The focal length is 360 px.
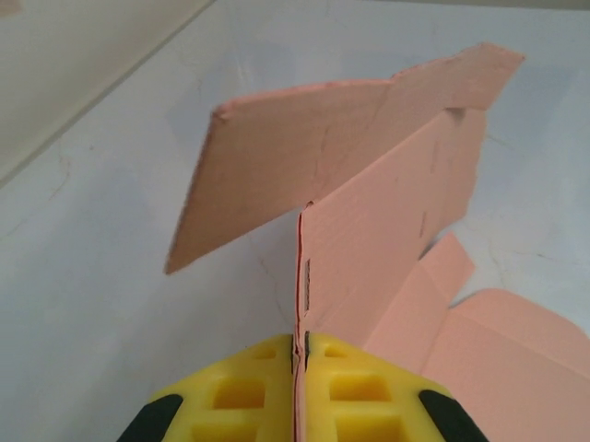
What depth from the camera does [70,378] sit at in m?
0.247

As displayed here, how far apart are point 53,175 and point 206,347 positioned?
273 millimetres

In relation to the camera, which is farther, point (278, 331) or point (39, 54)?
point (39, 54)

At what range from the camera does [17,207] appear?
358 millimetres

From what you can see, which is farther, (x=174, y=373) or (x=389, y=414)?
(x=174, y=373)

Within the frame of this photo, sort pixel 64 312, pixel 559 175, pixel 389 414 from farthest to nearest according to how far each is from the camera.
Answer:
1. pixel 559 175
2. pixel 64 312
3. pixel 389 414

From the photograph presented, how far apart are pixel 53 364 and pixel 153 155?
8.64 inches

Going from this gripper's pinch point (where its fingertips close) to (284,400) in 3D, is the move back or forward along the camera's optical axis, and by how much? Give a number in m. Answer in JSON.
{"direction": "back", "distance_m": 0.032}

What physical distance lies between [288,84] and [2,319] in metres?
0.372

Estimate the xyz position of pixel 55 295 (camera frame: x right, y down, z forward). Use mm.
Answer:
(-194, 60, 290)

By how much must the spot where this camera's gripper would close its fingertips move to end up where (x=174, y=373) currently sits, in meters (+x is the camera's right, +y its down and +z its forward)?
(-0.083, 0.068, 0.149)

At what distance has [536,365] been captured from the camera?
0.733 feet

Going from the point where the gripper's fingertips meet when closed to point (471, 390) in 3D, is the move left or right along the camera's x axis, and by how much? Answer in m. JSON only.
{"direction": "right", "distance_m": 0.104}

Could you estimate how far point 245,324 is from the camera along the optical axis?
26.0 centimetres

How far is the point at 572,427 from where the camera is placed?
202mm

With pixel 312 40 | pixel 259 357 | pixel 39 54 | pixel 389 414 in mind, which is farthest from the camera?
pixel 312 40

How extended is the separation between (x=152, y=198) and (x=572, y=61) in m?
0.499

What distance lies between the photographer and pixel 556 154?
13.14 inches

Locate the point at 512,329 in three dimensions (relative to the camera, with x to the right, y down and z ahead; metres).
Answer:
(0.143, 0.072, 0.237)

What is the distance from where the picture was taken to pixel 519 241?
0.280 m

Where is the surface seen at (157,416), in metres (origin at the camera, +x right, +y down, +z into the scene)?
(-0.022, 0.031, 0.057)

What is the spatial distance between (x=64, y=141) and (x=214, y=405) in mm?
459

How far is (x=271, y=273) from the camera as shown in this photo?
0.284 m

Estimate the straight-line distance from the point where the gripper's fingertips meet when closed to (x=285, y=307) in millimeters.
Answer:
175

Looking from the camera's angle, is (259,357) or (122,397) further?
(122,397)

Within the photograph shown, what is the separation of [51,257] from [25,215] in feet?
0.238

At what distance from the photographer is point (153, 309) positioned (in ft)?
0.897
